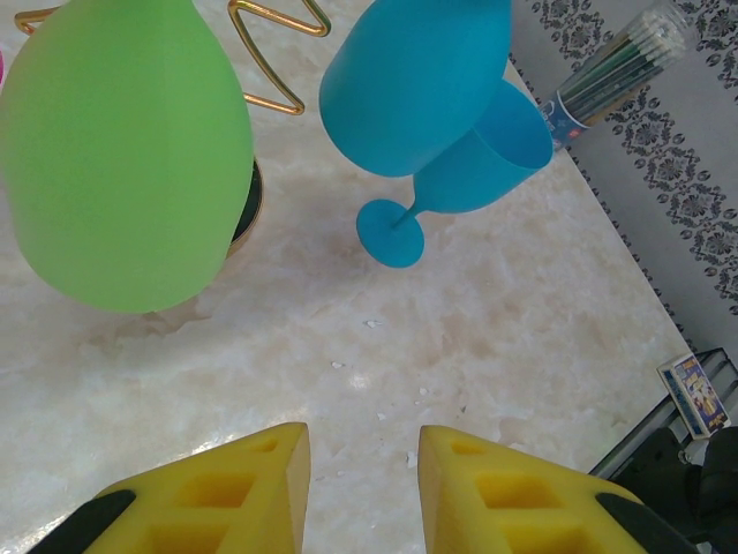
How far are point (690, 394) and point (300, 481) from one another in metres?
0.609

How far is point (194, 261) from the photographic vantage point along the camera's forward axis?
0.163 meters

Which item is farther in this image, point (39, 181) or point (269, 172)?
point (269, 172)

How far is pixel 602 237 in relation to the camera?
2.008ft

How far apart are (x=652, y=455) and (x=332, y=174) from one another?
447 millimetres

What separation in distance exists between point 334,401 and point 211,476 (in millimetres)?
290

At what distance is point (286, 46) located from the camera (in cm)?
48.7

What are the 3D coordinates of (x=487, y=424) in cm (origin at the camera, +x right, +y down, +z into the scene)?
(11.3, 12.9, 40.8)

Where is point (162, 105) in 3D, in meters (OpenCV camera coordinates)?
(-0.051, -0.045, 0.115)

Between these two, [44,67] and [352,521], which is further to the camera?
[352,521]

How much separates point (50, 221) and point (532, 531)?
0.492 ft

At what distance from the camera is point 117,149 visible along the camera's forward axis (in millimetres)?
119

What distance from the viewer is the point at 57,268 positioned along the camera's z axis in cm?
15.6

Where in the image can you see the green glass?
(128, 162)

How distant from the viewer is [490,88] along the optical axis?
0.694 ft

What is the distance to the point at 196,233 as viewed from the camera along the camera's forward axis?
0.150 metres

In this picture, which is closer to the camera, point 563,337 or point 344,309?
point 344,309

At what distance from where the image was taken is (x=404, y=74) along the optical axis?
0.203 metres
